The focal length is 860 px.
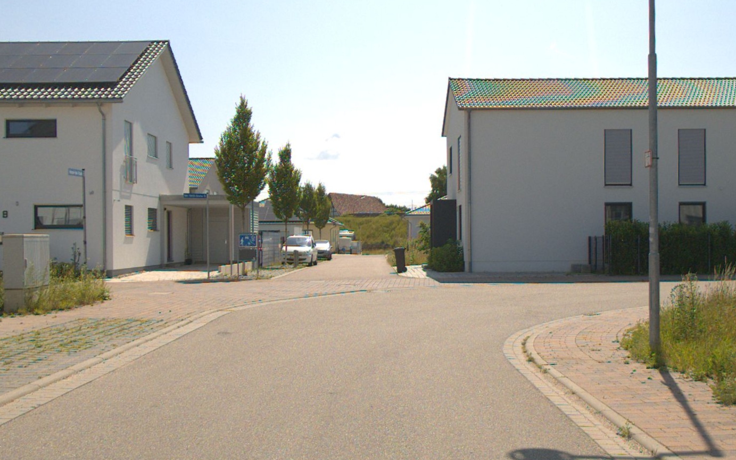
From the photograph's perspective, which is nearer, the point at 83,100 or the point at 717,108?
the point at 83,100

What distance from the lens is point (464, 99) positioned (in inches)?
1335

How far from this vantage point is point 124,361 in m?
10.7

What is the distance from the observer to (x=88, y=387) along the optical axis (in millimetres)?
8794

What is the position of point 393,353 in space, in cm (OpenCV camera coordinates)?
(35, 162, 1180)

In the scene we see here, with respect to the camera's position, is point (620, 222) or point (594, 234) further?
point (594, 234)

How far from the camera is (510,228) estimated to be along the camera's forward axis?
3282 centimetres

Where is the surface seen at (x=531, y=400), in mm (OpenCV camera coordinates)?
(1622, 1606, 8458)

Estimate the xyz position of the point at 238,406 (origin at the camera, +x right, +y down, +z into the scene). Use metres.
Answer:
(-1.19, 1.54, 7.89)

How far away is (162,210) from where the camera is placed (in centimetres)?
3717

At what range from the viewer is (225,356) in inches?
447

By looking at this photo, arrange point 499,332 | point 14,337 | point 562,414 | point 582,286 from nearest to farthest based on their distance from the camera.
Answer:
point 562,414 → point 14,337 → point 499,332 → point 582,286

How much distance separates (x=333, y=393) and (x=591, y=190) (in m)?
25.9

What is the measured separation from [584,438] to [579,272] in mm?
24596

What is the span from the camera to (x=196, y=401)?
820 centimetres

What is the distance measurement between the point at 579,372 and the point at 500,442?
3707mm

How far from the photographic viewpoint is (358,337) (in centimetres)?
1362

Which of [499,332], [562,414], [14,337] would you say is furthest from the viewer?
[499,332]

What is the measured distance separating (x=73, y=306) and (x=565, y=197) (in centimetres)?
2056

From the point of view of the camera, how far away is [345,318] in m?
16.8

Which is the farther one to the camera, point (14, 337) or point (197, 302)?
point (197, 302)

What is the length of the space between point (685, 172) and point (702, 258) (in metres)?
4.12

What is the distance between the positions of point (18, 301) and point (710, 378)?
1257cm
